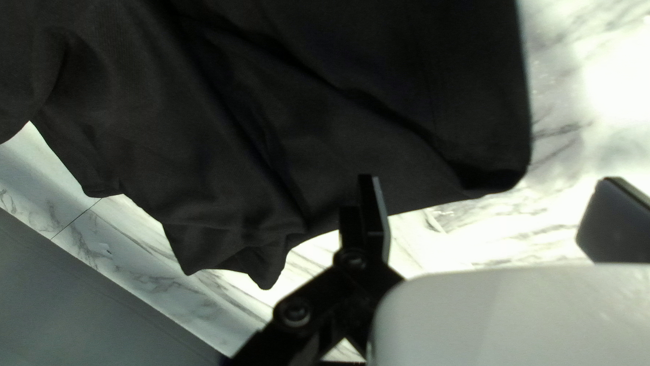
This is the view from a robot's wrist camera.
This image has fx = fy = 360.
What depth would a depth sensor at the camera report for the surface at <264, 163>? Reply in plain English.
The surface at <264, 163> is at a depth of 19.7 centimetres.

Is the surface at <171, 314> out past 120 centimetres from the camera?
No

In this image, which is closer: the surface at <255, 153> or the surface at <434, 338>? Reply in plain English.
In the depth comparison of the surface at <255, 153> and the surface at <434, 338>, the closer one is the surface at <434, 338>.

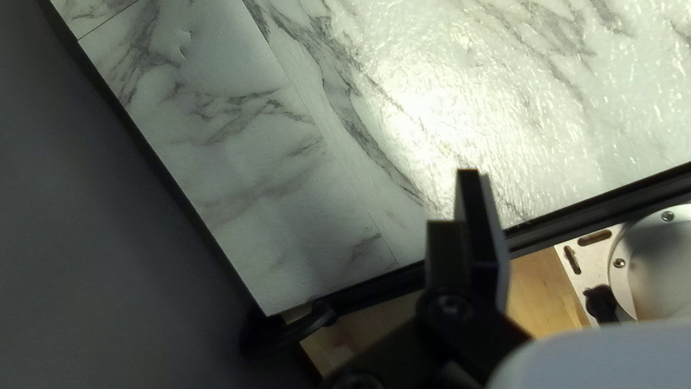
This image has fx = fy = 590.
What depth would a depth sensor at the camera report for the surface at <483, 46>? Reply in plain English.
The surface at <483, 46> is at a depth of 44.1 centimetres.

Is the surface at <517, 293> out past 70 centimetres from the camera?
No

